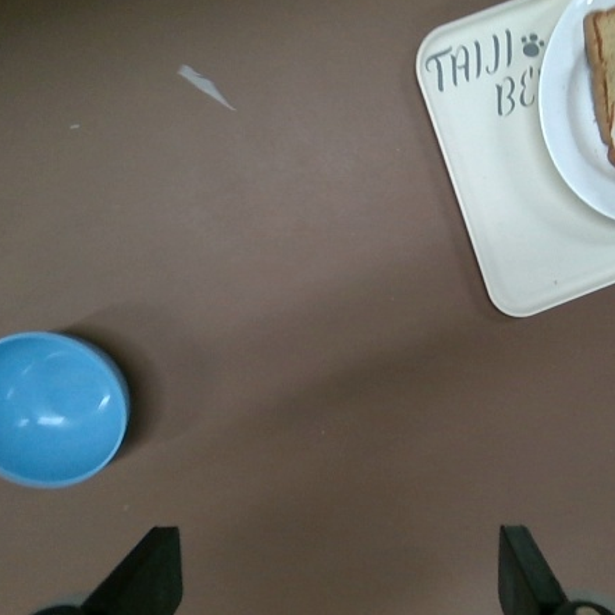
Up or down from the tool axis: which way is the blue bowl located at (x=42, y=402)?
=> Down.
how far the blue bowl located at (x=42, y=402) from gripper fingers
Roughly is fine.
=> 17 in.
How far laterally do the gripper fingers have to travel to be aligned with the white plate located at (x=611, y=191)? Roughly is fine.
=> Right: 9 in.
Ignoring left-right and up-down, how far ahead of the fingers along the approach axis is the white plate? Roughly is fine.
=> 14 in.
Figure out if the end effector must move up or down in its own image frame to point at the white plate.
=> Up.
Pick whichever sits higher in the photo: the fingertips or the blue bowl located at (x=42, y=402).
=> The blue bowl located at (x=42, y=402).
